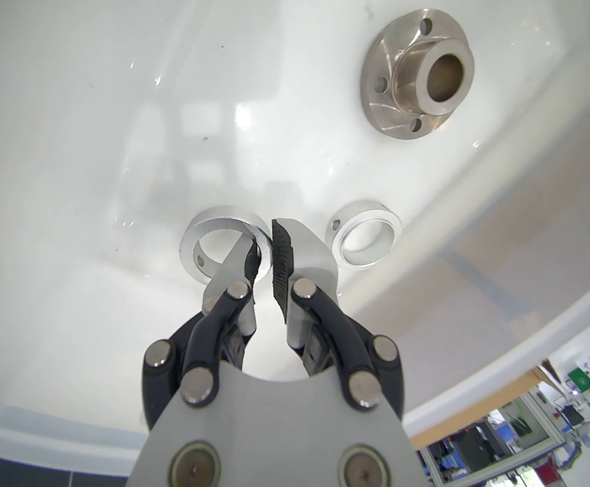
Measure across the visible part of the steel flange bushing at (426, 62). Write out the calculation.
Actual size ≈ 6.1 cm
Edge pixels: (368, 121), (461, 27)
Apparent size = √((461 − 368)² + (121 − 27)²) = 132 px
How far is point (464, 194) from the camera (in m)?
0.153
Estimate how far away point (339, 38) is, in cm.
9.3
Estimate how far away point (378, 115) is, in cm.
10.9
